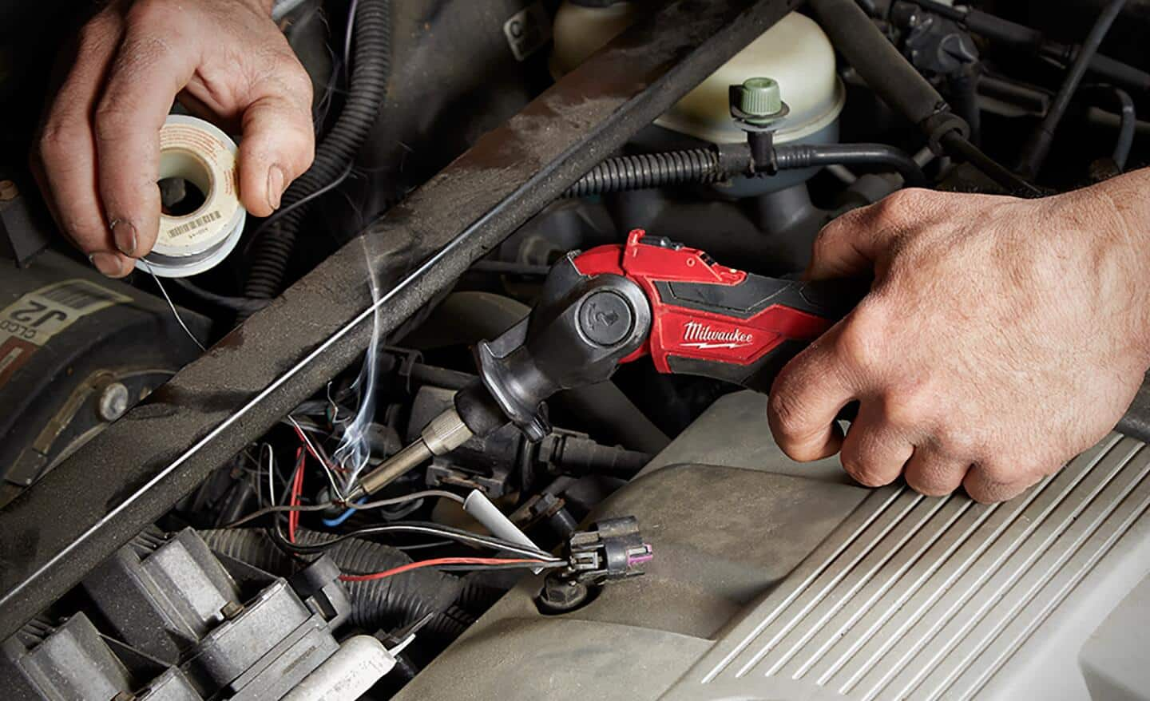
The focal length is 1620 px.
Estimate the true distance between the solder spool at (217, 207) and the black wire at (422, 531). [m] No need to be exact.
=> 0.14 m
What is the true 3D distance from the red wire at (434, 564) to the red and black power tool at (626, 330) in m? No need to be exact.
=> 0.11 m
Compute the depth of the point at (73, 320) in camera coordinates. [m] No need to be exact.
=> 0.65 m
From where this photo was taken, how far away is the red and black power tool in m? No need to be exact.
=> 0.56 m
